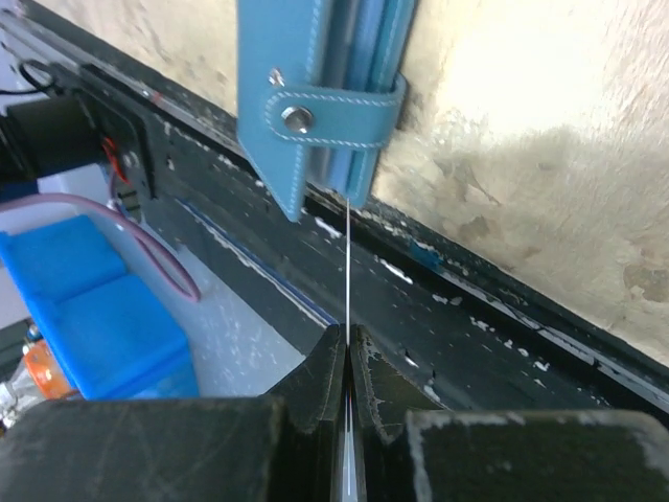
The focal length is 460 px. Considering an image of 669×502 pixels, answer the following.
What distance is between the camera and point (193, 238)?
0.37 m

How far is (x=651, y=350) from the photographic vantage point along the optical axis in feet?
0.43

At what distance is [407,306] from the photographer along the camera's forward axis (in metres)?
0.20

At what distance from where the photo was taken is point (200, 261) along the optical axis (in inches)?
14.93

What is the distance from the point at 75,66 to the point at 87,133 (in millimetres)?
72

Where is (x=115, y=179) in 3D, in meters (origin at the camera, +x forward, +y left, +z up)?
(0.475, 0.224, 0.073)

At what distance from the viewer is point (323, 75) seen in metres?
0.15

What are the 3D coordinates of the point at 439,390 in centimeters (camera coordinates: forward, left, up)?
(20.9, -4.9, -6.5)

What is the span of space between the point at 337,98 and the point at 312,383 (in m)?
0.09

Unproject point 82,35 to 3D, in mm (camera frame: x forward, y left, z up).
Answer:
(390, 212, 181)

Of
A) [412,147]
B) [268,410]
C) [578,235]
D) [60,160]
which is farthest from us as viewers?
[60,160]

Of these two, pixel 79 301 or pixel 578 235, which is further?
pixel 79 301

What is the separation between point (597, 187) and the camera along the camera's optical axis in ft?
0.41

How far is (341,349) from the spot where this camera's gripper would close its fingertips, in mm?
35

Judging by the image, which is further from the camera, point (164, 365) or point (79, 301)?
point (79, 301)

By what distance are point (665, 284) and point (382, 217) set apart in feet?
0.36

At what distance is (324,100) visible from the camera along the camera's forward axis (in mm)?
146

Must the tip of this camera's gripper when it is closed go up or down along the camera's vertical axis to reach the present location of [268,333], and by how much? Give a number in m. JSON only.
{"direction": "down", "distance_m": 0.031}

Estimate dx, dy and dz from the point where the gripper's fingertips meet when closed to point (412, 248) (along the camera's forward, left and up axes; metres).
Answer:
(0.049, -0.029, 0.029)

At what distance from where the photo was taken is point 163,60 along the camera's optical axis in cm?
29.4

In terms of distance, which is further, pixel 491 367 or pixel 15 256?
pixel 15 256

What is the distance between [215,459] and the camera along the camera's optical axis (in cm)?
3.1

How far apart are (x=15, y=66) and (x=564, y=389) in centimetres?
72.2

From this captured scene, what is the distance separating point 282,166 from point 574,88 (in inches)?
4.09

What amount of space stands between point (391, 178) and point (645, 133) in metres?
0.09

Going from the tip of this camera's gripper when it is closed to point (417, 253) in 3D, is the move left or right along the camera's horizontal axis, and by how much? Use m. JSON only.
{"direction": "right", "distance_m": 0.031}

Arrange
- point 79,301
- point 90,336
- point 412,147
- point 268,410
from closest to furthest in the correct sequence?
point 268,410
point 412,147
point 90,336
point 79,301
